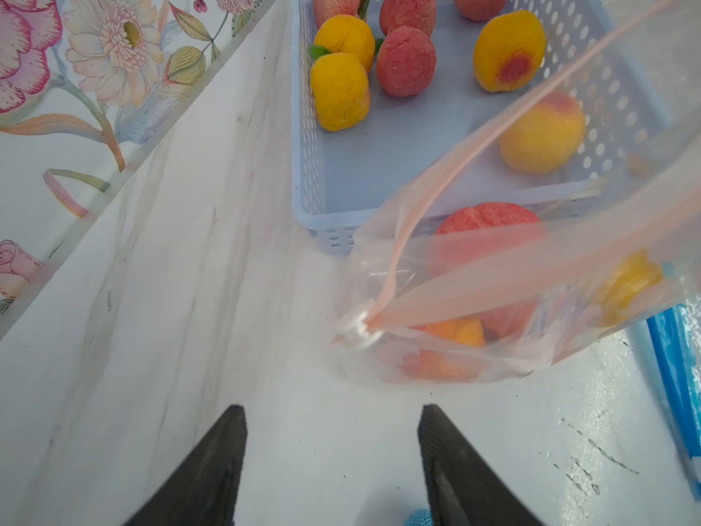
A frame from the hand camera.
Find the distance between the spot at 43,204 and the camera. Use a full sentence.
The spot at 43,204 has a depth from the camera of 0.294 metres.
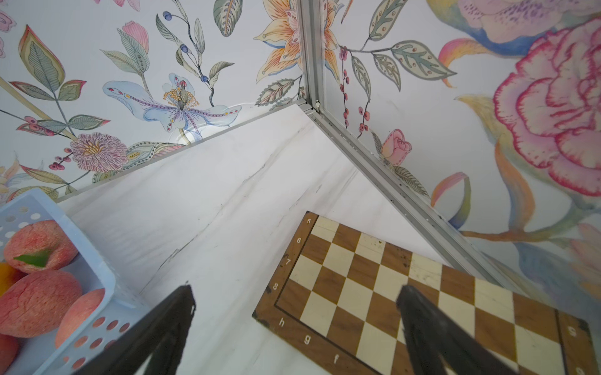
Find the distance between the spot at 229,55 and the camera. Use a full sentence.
The spot at 229,55 has a depth from the camera of 0.416 metres.
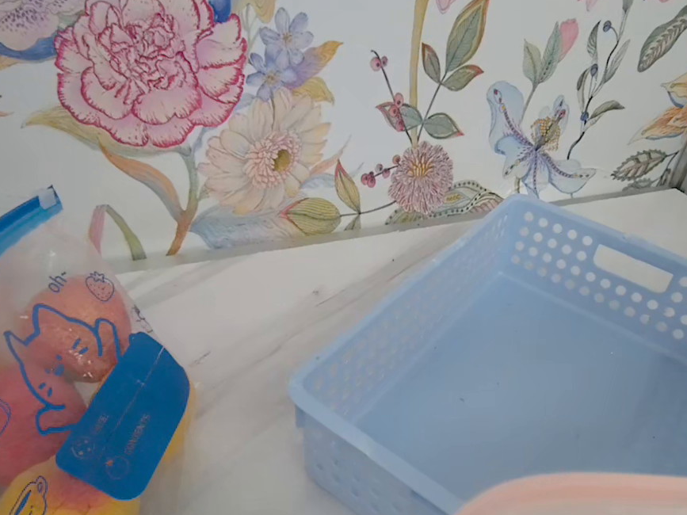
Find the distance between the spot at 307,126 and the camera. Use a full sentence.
The spot at 307,126 has a depth from the camera of 0.566 metres.
